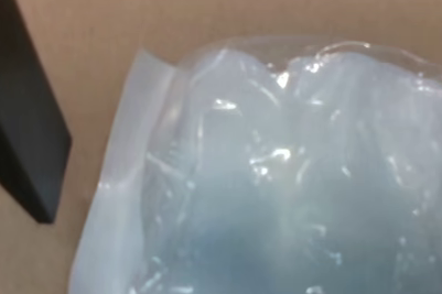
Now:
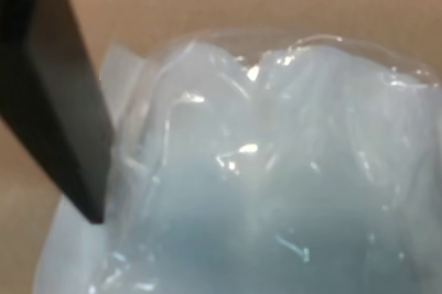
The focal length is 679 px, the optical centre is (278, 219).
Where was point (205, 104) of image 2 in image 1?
[237, 110]
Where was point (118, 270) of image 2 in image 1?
[157, 273]
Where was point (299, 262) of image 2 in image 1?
[331, 266]
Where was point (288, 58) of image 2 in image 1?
[316, 65]
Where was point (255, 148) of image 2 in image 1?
[287, 153]
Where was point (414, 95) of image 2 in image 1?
[441, 100]
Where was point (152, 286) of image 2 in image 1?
[190, 290]
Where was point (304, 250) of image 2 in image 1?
[337, 254]
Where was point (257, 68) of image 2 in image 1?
[286, 75]
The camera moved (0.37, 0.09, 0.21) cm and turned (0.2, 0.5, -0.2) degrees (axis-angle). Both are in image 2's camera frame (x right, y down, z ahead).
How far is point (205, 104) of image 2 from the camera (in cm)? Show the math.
In image 1: (237, 110)
Lens distortion: small
With the camera's turn undone = (237, 110) rotated by (-0.2, -0.5, 0.2) degrees = (231, 112)
Disparity in x = 231 - 205 = 26 px
Pixels from centre = 231 - 278 = -47 px
Depth = (focal length * move right - pixels from centre * move ahead) / disparity = (679 * 0.37 - (-47) * 0.21) / 26 = (251.23 - (-9.87)) / 26 = 261.1 / 26 = 10.0 cm
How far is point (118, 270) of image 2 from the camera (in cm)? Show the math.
In image 1: (157, 273)
Lens distortion: small
With the camera's turn undone = (157, 273) rotated by (-0.2, -0.5, 0.2) degrees = (151, 275)
Disparity in x = 151 - 118 = 33 px
Pixels from centre = 151 - 278 = -127 px
Depth = (focal length * move right - pixels from centre * move ahead) / disparity = (679 * 0.37 - (-127) * 0.21) / 33 = (251.23 - (-26.67)) / 33 = 277.9 / 33 = 8.4 cm
